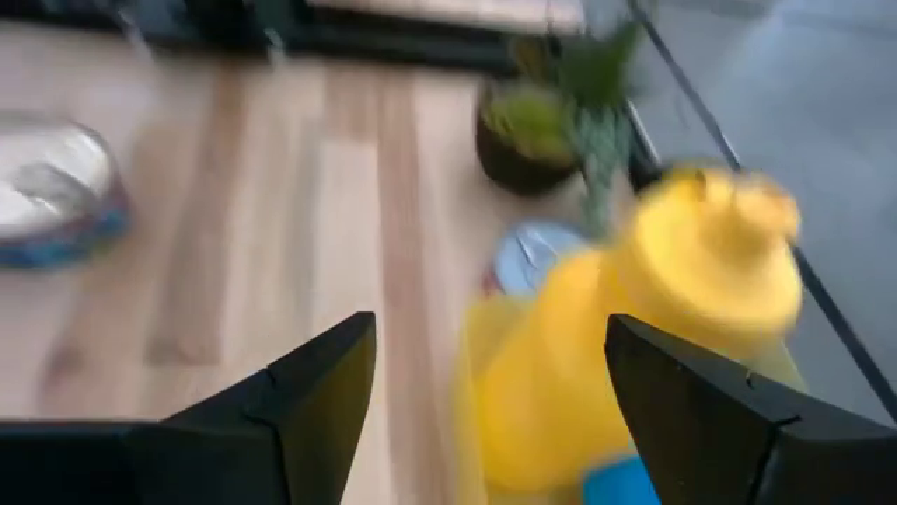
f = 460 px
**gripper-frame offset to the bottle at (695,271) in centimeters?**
right 5.4 cm, then up 1.0 cm, then forward 1.5 cm

